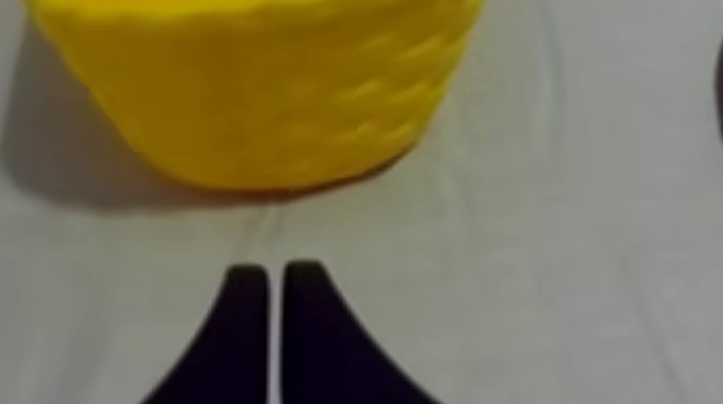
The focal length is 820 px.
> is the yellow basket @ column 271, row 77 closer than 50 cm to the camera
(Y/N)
Y
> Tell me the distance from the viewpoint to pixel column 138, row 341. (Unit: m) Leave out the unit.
0.326
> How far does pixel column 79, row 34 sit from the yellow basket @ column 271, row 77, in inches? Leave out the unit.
2.9
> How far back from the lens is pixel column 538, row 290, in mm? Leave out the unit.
334
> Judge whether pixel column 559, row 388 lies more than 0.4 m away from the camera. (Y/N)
N
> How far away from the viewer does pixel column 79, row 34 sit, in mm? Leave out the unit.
282
